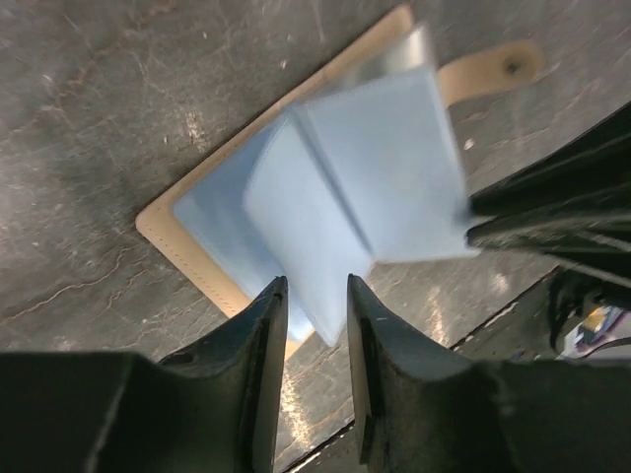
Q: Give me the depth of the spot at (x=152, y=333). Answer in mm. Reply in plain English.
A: Maybe 164 millimetres.
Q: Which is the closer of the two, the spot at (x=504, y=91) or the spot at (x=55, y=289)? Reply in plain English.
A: The spot at (x=55, y=289) sits closer.
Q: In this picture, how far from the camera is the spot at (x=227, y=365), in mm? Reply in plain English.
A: Around 68 millimetres.
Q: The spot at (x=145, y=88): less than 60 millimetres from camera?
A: no
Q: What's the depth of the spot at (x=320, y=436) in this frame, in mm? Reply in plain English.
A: Looks like 241 millimetres.
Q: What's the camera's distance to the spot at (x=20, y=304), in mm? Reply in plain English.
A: Depth: 135 millimetres.
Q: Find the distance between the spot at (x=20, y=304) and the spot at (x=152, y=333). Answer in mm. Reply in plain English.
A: 48 millimetres or so.
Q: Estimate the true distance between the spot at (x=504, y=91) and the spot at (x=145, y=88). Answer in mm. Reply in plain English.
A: Somewhere around 217 millimetres.
